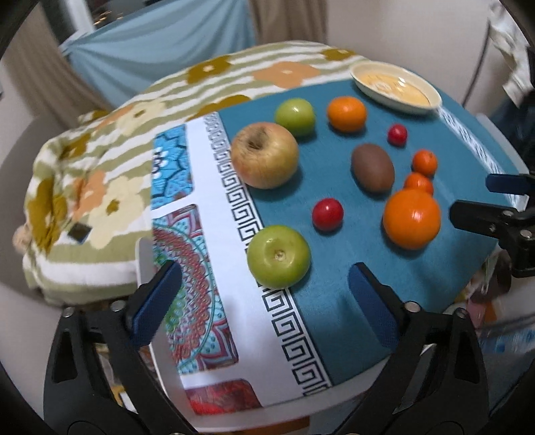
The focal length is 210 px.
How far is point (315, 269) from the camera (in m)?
0.179
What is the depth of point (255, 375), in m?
0.130
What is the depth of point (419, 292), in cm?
14.4
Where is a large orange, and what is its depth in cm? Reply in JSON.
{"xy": [411, 218], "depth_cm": 14.3}
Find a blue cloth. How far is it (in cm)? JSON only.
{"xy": [140, 61], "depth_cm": 97.7}
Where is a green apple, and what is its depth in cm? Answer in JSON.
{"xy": [277, 251], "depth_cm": 15.0}
